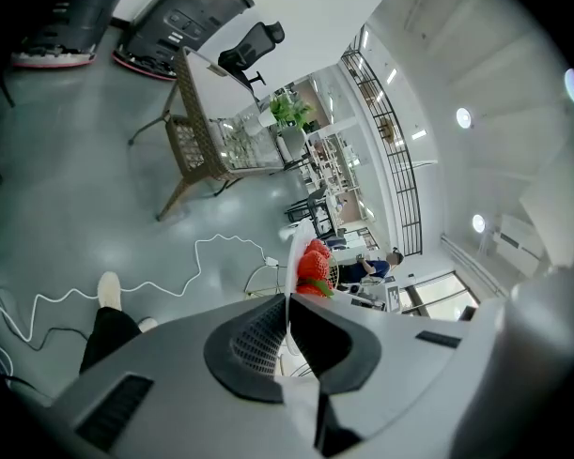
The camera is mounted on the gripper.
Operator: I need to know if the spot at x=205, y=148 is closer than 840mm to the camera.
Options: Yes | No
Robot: Yes
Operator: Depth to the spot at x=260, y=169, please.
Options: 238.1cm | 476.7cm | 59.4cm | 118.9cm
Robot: 59.4cm
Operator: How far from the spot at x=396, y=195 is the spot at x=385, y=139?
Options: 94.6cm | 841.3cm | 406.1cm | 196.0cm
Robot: 196.0cm
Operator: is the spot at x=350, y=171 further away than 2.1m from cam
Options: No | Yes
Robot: Yes
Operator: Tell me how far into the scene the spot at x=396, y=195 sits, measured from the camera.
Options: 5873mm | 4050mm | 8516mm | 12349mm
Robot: 4050mm
